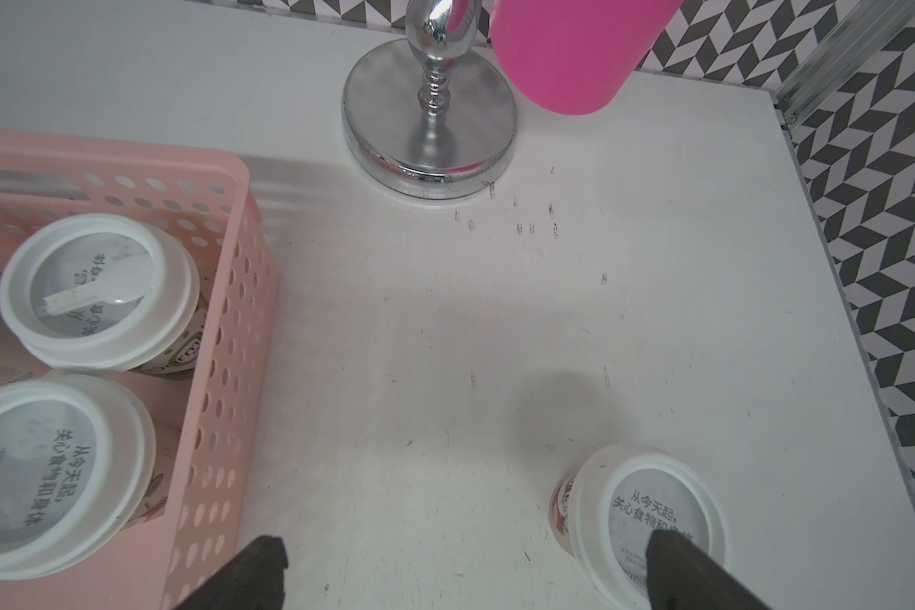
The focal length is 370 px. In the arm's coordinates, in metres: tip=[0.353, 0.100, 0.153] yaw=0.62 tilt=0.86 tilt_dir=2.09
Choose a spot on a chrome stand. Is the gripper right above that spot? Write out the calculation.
Chrome stand: at (430, 135)
Going straight down, the gripper lands at: (418, 518)
Gap right in the image ≈ 0.002 m
Gap up in the image ≈ 0.264 m
Image right, in the arm's axes = (cos(yaw), sin(yaw)) = (cos(0.62), sin(0.62)) = (0.814, 0.581)
Image up, in the arm's axes = (-sin(yaw), cos(yaw)) = (-0.581, 0.814)
Move = gap right × image right + gap up × image up = 0.002 × (0.814, 0.581) + 0.264 × (-0.581, 0.814) = (-0.152, 0.216) m
Goal = tip + move = (0.353, 0.100) + (-0.152, 0.216) = (0.201, 0.316) m
Length of the move = √((-0.152)² + 0.216²) = 0.264 m
Lined up (within 0.02 m)? 0.264 ≥ 0.02, so no
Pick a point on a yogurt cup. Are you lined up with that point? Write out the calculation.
Yogurt cup: at (626, 516)
Going straight down, the gripper lands at: (418, 518)
Gap right in the image ≈ 0.096 m
Gap up in the image ≈ 0.004 m
Image right, in the arm's axes = (cos(yaw), sin(yaw)) = (cos(0.62), sin(0.62)) = (0.814, 0.581)
Image up, in the arm's axes = (-sin(yaw), cos(yaw)) = (-0.581, 0.814)
Move = gap right × image right + gap up × image up = 0.096 × (0.814, 0.581) + 0.004 × (-0.581, 0.814) = (0.076, 0.059) m
Goal = tip + move = (0.353, 0.100) + (0.076, 0.059) = (0.429, 0.159) m
Length of the move = √(0.076² + 0.059²) = 0.096 m
Lined up (within 0.02 m)? 0.096 ≥ 0.02, so no
